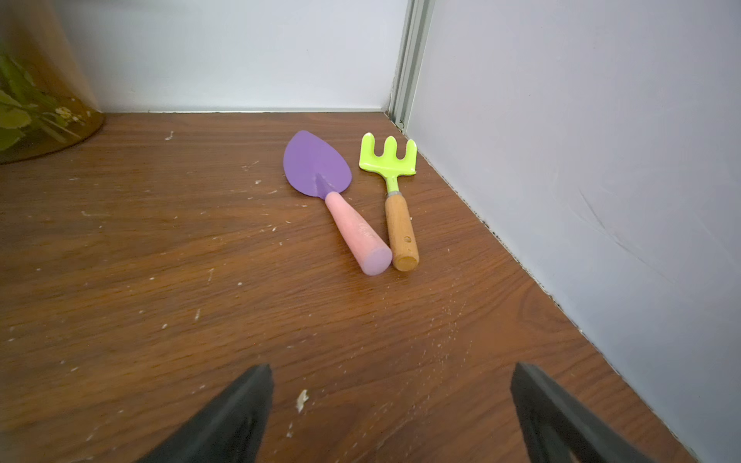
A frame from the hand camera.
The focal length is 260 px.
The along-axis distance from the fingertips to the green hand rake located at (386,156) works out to 11.2 inches.
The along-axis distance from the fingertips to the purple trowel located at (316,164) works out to 10.0 inches.
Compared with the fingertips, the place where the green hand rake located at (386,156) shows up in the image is higher.
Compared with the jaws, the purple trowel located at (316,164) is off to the left.
